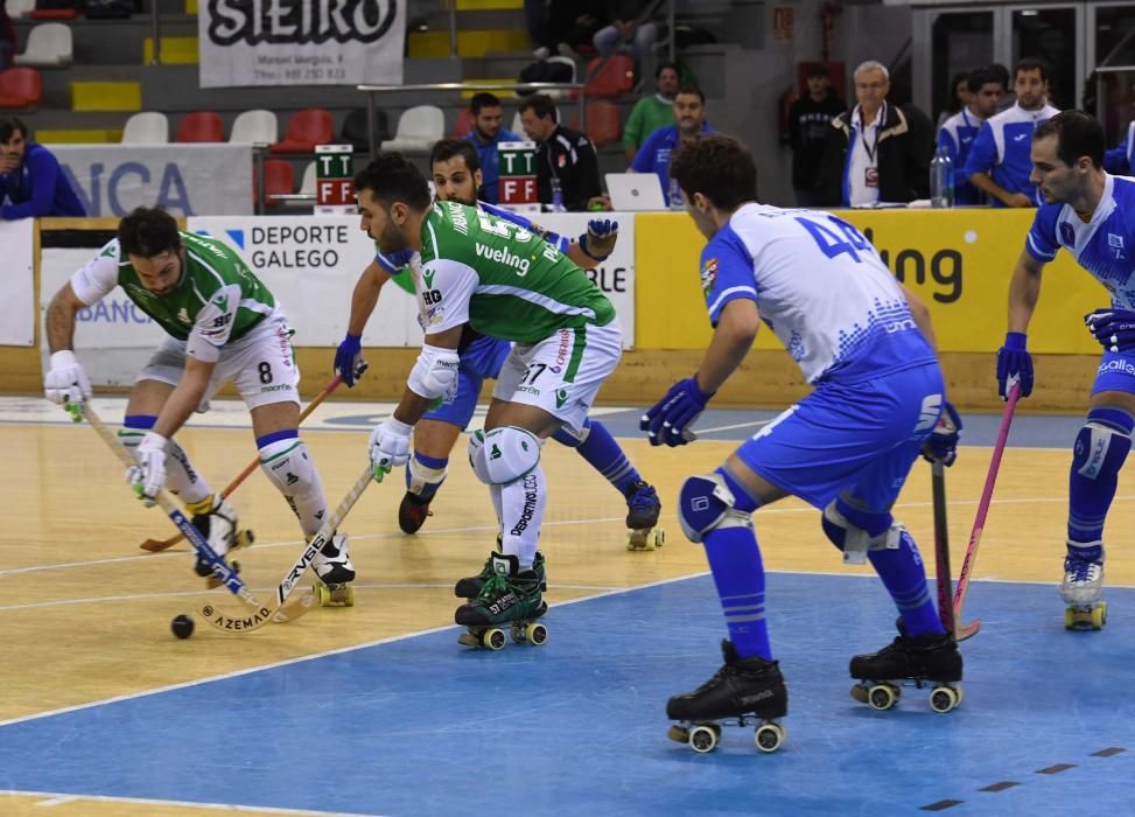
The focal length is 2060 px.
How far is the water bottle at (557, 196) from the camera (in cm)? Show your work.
Endpoints: (551, 177), (558, 212)
Physical size ≈ 29.2 cm
Size in the image = sqrt((558 - 551)^2 + (212 - 177)^2) = 36 px
Depth = focal length * physical size / size in the image = 2060 * 29.2 / 36 = 1670.9 cm
